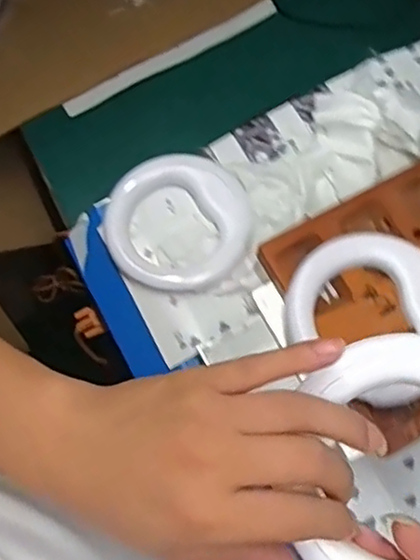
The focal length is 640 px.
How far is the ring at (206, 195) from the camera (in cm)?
58.2
